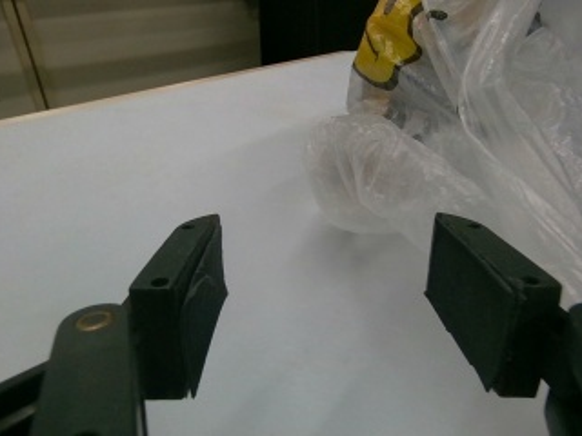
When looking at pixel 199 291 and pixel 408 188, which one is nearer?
pixel 199 291

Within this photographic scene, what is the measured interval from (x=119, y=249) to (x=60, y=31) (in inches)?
56.11

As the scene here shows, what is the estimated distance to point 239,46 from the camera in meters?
1.822

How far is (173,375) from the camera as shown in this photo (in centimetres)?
7.2

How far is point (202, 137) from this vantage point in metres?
0.390

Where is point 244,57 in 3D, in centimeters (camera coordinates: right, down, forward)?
(-22.0, -76.5, 187.2)

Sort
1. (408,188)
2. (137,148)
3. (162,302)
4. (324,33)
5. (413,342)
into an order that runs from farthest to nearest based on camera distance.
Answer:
(324,33) → (137,148) → (413,342) → (408,188) → (162,302)

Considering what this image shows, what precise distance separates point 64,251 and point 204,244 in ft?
0.681

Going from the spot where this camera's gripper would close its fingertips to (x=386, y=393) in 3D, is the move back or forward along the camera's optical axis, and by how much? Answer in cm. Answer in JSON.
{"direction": "forward", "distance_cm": 7.4}

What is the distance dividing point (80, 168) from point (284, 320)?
230 millimetres

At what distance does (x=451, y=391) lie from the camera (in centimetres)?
19.0

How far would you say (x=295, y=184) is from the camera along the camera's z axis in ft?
1.090

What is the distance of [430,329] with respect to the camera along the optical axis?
0.220 m

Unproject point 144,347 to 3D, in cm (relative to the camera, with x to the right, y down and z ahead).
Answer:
(-2.6, 2.3, 7.1)

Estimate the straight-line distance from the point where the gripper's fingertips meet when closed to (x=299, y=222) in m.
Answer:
0.177

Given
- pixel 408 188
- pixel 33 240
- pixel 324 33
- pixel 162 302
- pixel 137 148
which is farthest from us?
pixel 324 33

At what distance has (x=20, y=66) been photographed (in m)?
1.300

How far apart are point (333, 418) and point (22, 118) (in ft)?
1.360

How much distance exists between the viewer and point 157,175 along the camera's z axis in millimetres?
331

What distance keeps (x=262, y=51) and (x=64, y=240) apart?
1.546 meters

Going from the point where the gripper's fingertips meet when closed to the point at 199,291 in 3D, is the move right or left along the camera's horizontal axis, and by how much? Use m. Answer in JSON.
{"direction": "left", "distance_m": 0.028}

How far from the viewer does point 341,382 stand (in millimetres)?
191

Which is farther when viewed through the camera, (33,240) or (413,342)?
(33,240)

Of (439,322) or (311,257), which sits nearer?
(439,322)

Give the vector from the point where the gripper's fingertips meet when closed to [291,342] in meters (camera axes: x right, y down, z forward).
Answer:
(-0.009, 0.058, 0.094)

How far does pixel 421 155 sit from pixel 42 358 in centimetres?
20.2

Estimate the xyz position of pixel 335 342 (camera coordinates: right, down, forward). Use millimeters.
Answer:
(24, 66, 210)
